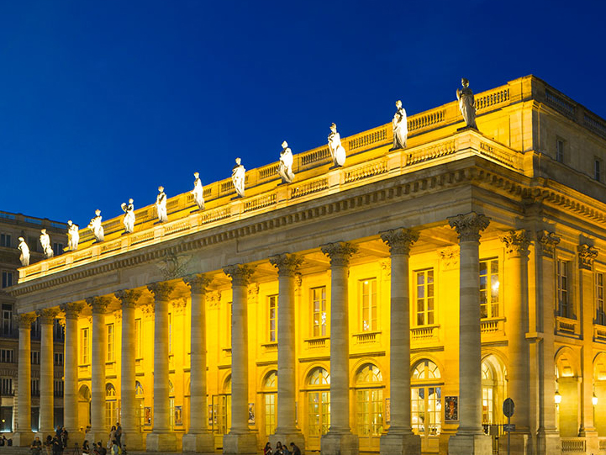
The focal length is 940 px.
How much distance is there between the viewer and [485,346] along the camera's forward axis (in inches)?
1494

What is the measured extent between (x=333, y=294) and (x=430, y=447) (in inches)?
316

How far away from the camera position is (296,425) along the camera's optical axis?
142 feet

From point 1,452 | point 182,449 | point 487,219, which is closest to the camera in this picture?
point 487,219

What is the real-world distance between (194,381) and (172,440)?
16.5ft

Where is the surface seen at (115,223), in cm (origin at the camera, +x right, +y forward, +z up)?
(-1251, 6368, 29)

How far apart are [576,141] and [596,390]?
1098cm

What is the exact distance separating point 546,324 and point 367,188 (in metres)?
8.89

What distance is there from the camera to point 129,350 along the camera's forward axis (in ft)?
175

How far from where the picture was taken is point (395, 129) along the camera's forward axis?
3740 centimetres

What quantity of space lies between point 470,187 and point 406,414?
901cm

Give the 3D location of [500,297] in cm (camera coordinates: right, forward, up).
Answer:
(807, 3785, -286)

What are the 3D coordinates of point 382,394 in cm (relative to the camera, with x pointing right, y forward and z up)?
(369, 4326, -769)

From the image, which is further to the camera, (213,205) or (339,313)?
(213,205)

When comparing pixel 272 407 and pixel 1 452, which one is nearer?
pixel 272 407

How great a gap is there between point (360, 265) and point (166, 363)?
1272 centimetres

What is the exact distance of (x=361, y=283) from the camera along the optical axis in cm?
4471

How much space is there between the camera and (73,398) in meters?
59.5

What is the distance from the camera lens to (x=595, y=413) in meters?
40.4

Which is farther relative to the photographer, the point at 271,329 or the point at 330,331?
the point at 271,329

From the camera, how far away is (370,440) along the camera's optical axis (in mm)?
43635

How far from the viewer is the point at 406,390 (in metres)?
35.8

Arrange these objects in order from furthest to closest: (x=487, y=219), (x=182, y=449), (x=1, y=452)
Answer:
1. (x=1, y=452)
2. (x=182, y=449)
3. (x=487, y=219)
